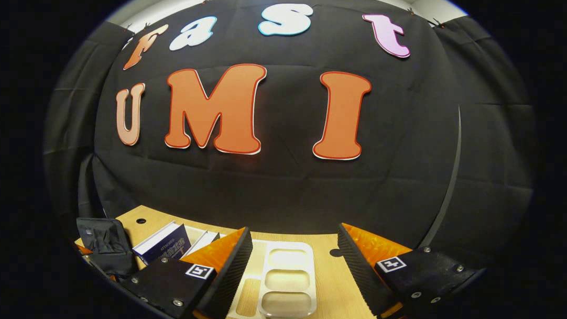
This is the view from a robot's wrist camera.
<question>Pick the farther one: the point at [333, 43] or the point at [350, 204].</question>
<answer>Between the point at [333, 43] and the point at [350, 204], the greater distance from the camera belongs to the point at [350, 204].</answer>
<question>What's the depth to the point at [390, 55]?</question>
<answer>The distance from the camera to the point at [390, 55] is 38.9 centimeters.</answer>
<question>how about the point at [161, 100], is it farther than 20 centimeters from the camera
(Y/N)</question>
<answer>Y</answer>
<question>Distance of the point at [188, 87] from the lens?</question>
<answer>Seen from the camera, the point at [188, 87] lies at a depth of 43.5 centimeters.</answer>
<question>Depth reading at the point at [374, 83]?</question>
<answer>The point at [374, 83] lies at roughly 41.6 centimeters from the camera.</answer>
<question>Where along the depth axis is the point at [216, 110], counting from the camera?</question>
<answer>The range from the camera to the point at [216, 110] is 44.9 centimeters.</answer>
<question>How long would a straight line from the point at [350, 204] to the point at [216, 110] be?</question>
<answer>Between the point at [350, 204] and the point at [216, 110], the distance is 55.4 centimeters.</answer>
